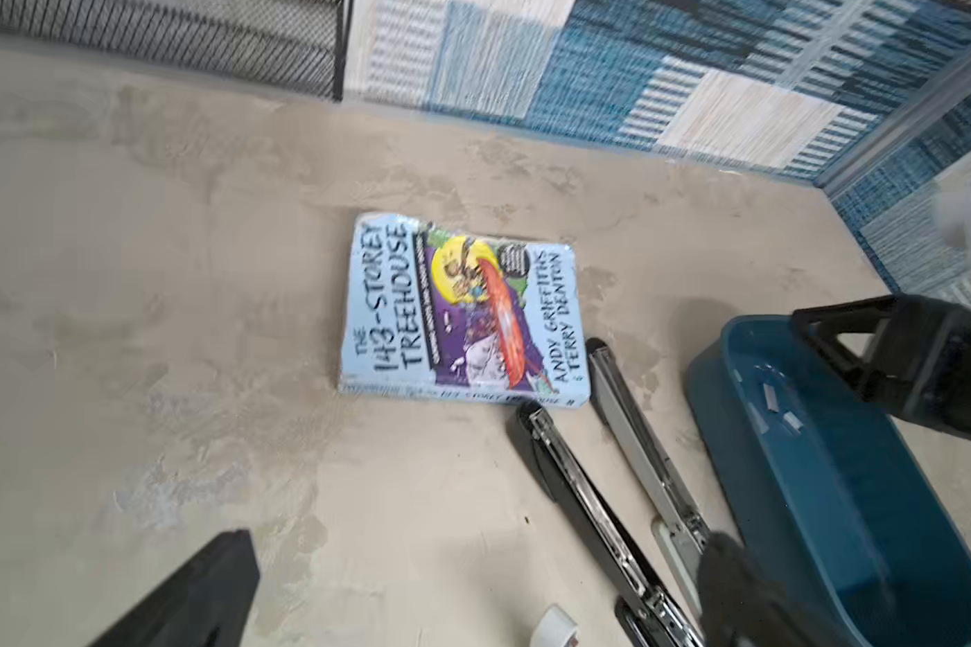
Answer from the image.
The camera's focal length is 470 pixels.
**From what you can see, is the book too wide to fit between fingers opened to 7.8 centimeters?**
yes

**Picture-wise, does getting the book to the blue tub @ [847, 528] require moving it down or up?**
down

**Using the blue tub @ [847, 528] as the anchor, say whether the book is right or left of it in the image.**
left

